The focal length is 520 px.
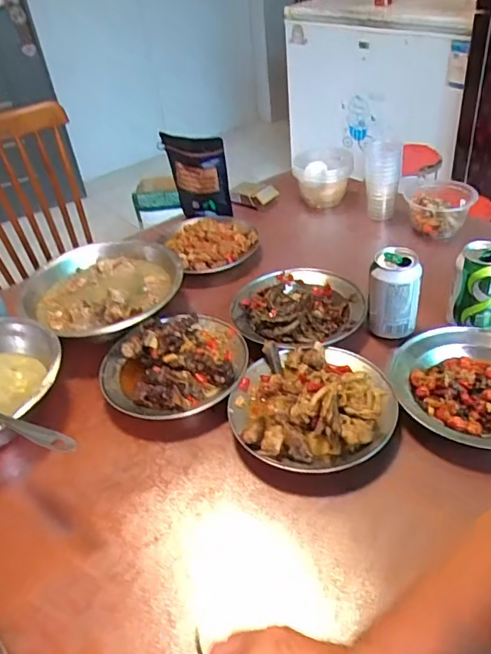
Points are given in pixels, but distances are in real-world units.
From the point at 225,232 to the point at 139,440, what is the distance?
0.427 meters

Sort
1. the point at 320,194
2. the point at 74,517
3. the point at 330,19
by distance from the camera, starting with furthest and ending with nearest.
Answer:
1. the point at 330,19
2. the point at 320,194
3. the point at 74,517

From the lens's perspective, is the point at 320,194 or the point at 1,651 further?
the point at 320,194

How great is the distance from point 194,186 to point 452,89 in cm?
156.0

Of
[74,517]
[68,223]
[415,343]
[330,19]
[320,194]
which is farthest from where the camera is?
[330,19]

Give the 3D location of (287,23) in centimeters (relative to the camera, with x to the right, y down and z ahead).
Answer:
(19.8, -142.3, 242.1)

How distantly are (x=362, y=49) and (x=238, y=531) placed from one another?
2210 mm

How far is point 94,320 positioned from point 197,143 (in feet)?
1.214

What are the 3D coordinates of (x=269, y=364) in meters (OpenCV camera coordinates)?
(0.030, 0.048, 0.659)

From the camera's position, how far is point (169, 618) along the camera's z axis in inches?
17.98

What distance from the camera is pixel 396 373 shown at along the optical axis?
0.672 m

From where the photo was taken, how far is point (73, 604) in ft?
1.551

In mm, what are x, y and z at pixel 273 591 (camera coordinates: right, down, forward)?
(25, 241, 469)

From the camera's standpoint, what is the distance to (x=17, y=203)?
153.5 centimetres

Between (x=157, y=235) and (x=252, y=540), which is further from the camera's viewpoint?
(x=157, y=235)

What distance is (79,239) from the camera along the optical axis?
5.486 ft

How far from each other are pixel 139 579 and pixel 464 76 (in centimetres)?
217.8

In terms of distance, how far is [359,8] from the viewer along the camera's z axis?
2274 millimetres

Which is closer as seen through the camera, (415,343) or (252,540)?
(252,540)

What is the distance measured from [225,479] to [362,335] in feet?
0.975

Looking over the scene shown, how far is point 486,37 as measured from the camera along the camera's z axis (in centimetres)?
184.9

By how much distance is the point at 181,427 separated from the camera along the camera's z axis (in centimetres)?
64.4

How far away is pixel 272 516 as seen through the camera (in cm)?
51.8
